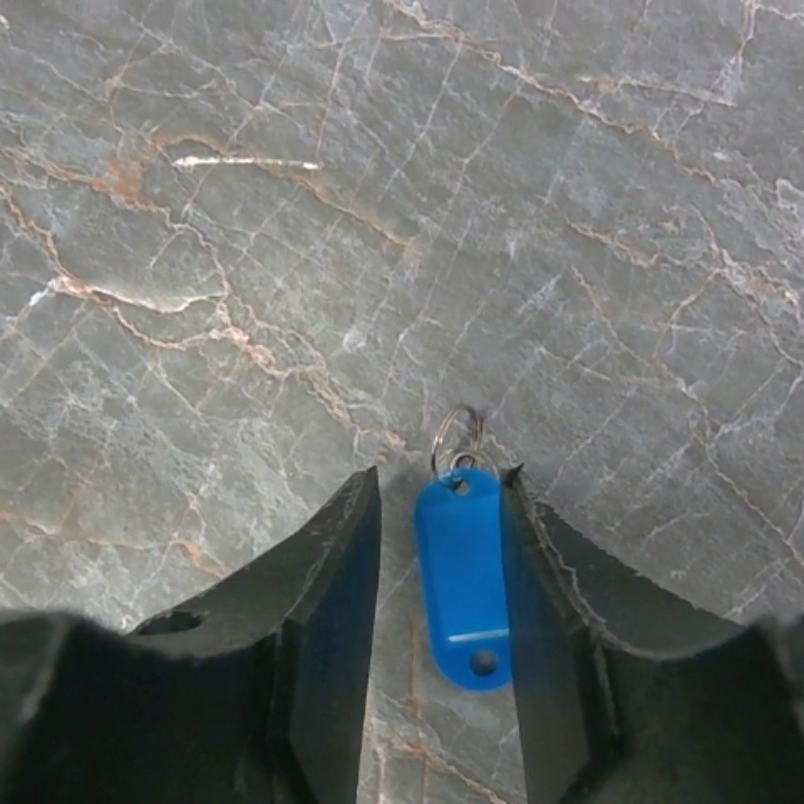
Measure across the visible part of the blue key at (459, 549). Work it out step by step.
Real span ≈ 4.6 cm
Edges: (455, 469), (468, 688)
Span in the image = sqrt((468 - 455)^2 + (688 - 469)^2) = 219 px
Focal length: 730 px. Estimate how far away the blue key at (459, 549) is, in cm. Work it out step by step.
Depth = focal length * real span / span in the image = 730 * 4.6 / 219 = 15.3 cm
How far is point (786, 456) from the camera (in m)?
0.161
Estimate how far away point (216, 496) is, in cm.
16.2
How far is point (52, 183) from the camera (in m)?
0.166
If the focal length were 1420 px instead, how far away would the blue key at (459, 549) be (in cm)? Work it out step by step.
Depth = focal length * real span / span in the image = 1420 * 4.6 / 219 = 29.8 cm
